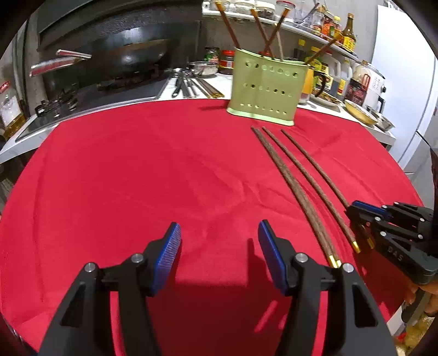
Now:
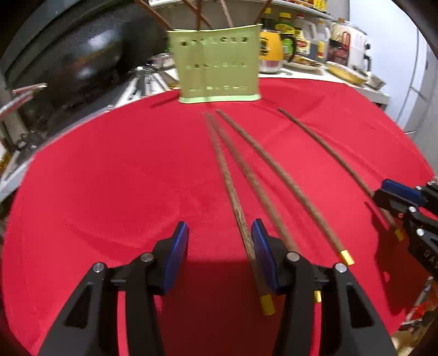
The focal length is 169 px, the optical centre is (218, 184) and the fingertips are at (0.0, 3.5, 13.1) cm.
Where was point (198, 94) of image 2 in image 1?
[246, 109]
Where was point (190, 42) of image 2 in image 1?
[253, 64]
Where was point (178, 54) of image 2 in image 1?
[240, 71]
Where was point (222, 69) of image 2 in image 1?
[272, 94]
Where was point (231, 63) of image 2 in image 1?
[280, 91]
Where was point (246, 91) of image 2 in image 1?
[285, 116]
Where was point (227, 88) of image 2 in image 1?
[271, 110]
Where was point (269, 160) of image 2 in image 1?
[305, 174]
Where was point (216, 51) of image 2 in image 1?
[272, 78]
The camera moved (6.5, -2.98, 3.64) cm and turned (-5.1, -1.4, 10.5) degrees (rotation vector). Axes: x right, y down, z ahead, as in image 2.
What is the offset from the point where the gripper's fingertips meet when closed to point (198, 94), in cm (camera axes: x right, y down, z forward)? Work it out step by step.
Match in image 1: (246, 109)
Lens distortion: too large to triangulate
Estimated depth ≈ 25.2 cm
Right of the camera ≈ -3.4 cm
Down from the camera ≈ -15.0 cm
Offset = (right, down, depth) - fingertips = (-3.4, -15.0, 25.2) - (0.0, 3.5, 13.1) = (-3.4, -18.5, 12.1) cm
Is that point where the fingertips would close? no
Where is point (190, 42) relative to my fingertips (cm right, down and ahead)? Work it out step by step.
Match in image 1: (253, 64)
Lens distortion: too large to triangulate
Estimated depth ≈ 17.6 cm
Right of the camera ≈ -4.1 cm
Down from the camera ≈ -20.4 cm
Offset = (right, down, depth) - fingertips = (-4.1, -20.4, 17.6) - (0.0, 3.5, 13.1) = (-4.1, -23.9, 4.5) cm
Is that point where the fingertips would close? no
